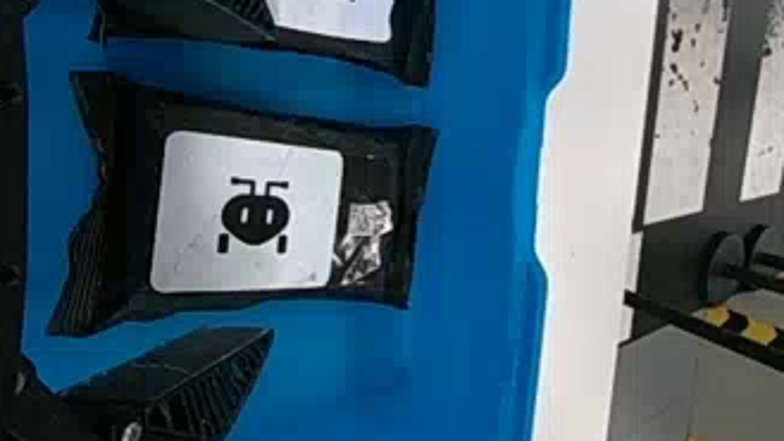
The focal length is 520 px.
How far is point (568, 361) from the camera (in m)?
0.384
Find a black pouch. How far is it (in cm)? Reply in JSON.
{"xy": [258, 206], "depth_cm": 19.7}
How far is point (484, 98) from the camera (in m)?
0.229
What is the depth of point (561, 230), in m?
0.351
